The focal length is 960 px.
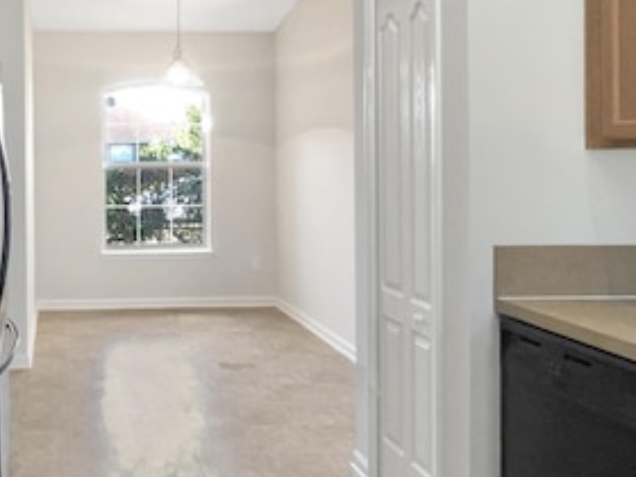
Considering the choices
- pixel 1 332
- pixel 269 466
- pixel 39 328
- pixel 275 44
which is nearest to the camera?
pixel 1 332

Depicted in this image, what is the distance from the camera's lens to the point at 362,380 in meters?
4.07

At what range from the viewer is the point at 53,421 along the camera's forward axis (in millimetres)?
5060

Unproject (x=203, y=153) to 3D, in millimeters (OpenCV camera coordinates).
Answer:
(-1199, -880, 9944)

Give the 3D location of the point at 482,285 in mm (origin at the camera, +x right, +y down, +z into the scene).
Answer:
(496, 147, 3031)

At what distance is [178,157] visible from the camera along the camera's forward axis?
993 cm

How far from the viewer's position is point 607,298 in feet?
10.1

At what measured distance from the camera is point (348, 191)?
280 inches

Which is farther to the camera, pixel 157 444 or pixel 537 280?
pixel 157 444

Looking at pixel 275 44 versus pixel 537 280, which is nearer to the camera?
pixel 537 280

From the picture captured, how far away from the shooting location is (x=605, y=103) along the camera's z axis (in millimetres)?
2995

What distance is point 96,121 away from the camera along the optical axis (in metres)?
9.63

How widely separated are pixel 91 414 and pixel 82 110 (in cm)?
500

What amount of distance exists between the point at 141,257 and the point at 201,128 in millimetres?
1480

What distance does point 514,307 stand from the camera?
9.61 feet

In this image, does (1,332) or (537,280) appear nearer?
(537,280)

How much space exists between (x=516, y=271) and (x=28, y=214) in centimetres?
452

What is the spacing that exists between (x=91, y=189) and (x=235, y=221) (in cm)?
151

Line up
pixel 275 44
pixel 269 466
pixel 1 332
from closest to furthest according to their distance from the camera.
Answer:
pixel 1 332
pixel 269 466
pixel 275 44

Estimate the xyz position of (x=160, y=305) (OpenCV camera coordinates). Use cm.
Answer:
(-163, 69, 976)

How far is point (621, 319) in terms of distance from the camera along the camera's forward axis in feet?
8.84

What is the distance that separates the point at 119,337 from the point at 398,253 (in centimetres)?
480

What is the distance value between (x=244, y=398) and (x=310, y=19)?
3.78 m
